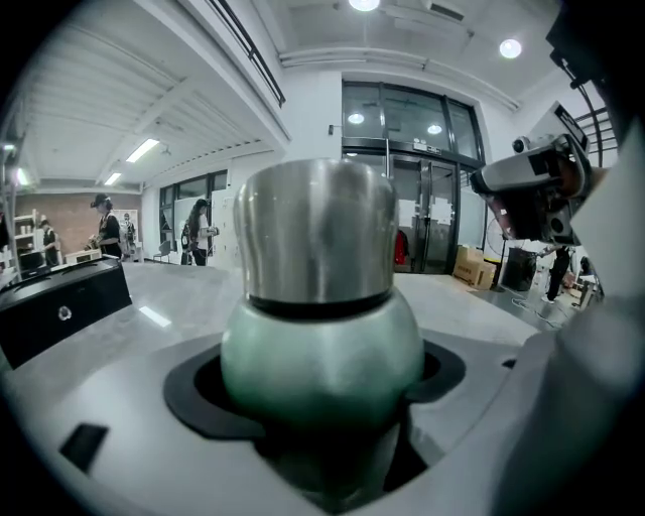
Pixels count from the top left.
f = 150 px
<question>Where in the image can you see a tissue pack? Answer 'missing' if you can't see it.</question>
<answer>missing</answer>
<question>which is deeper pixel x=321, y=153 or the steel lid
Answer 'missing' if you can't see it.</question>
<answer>pixel x=321, y=153</answer>
